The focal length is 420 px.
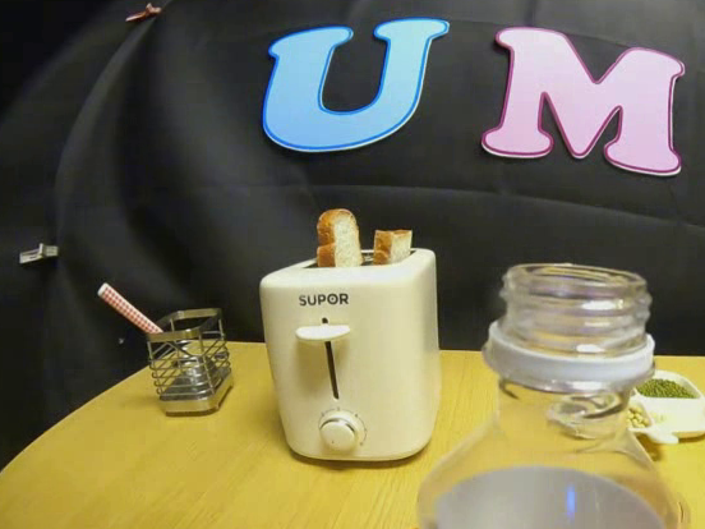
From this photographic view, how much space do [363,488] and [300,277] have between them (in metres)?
0.162

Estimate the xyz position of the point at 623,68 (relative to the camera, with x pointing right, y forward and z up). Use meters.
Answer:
(0.395, 0.552, 0.428)

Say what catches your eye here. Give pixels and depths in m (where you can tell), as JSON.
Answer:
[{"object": "clear bottle", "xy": [548, 452]}, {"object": "wire holder", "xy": [190, 359]}, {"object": "small white dish", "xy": [673, 404], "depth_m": 0.280}, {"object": "wooden table", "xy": [139, 504]}, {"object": "cream toaster", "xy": [351, 359], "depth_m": 0.266}]

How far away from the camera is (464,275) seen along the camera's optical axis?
24.20 inches

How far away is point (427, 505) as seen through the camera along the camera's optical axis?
7.7 centimetres

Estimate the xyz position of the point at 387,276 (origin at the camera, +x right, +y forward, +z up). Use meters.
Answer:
(0.022, 0.265, -0.009)

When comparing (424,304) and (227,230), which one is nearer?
(424,304)

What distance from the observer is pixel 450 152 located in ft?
2.008

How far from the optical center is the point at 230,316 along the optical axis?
69.4 cm

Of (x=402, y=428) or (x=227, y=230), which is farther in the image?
(x=227, y=230)

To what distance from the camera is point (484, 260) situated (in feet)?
1.993

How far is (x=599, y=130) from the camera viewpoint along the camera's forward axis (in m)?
0.564

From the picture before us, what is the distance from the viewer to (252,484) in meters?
0.259

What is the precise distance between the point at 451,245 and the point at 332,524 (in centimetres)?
48.8

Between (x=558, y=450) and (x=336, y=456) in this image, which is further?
(x=336, y=456)

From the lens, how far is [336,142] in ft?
2.119

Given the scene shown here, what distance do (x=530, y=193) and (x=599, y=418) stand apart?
590 millimetres
